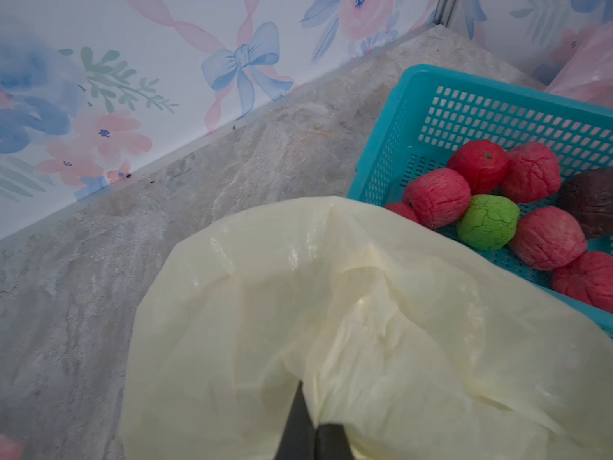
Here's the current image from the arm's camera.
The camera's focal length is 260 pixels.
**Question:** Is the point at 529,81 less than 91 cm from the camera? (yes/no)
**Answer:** Yes.

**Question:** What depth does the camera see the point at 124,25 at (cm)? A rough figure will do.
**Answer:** 33

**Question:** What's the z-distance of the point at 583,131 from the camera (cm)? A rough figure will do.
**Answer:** 32

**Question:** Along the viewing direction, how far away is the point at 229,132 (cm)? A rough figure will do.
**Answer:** 46

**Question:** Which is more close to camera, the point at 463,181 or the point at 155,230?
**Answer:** point at 463,181

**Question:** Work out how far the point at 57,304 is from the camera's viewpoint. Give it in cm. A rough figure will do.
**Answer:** 34

